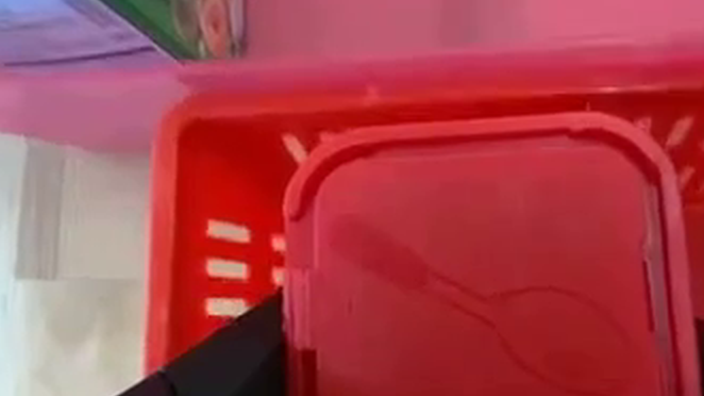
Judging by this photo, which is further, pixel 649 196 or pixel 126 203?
pixel 126 203

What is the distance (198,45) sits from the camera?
0.152m

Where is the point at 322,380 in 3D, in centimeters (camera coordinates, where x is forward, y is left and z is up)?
(7.9, 0.3, -2.1)

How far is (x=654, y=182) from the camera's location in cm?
7.7

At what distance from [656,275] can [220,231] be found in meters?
0.070

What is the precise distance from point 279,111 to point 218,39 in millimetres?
62

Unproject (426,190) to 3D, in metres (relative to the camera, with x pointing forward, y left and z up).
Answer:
(0.080, -0.009, 0.001)

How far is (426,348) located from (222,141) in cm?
5.5

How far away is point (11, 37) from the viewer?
0.429 feet

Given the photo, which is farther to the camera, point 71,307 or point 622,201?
point 71,307

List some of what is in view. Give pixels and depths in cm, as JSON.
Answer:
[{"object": "red box", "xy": [483, 294], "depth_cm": 7.7}]

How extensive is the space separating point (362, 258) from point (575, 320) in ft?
0.082

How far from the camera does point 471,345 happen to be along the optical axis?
0.076 m

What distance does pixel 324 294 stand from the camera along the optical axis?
80mm

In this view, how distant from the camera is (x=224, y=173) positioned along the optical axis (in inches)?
4.64

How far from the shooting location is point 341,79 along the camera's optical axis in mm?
107

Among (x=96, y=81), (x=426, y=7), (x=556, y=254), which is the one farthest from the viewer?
(x=426, y=7)

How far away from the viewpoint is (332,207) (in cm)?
8.2
